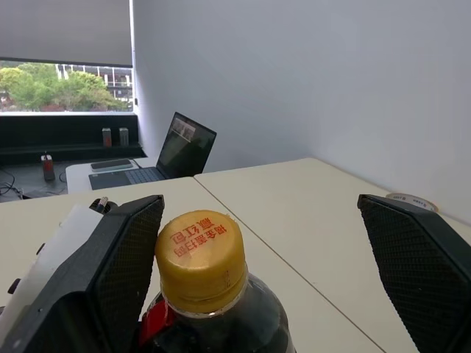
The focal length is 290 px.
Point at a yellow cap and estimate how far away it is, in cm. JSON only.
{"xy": [200, 257], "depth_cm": 8.0}
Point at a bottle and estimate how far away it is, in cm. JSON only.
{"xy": [221, 310], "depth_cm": 8.3}
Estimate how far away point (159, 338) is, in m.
0.091
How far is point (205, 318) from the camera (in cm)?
8.5
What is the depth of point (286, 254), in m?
0.406
